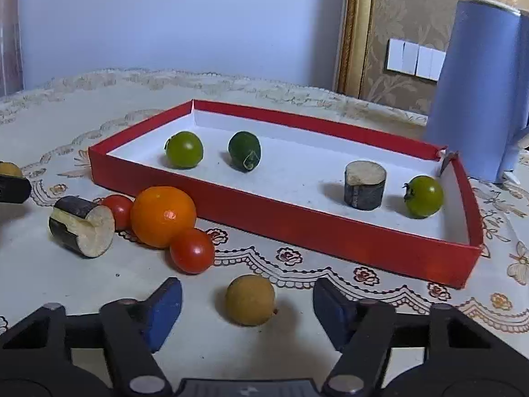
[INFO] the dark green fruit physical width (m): 0.033
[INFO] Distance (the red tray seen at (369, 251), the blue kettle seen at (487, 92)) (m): 0.290
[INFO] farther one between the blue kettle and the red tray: blue kettle
